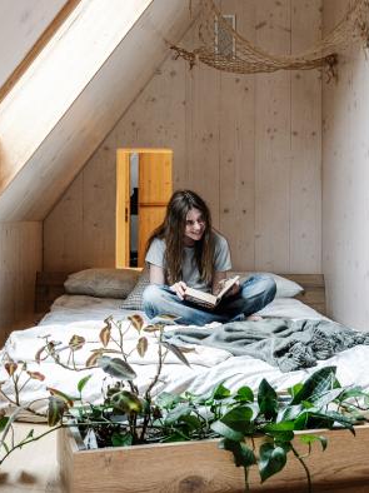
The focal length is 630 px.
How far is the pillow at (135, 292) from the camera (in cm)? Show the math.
Edges: (147, 269), (129, 310)
Physical size ≈ 24.1 cm
Apparent size = sqrt((147 - 129)^2 + (310 - 269)^2) = 45 px
Distance = focal length * physical size / apparent size = 630 * 24.1 / 45 = 337.4 cm
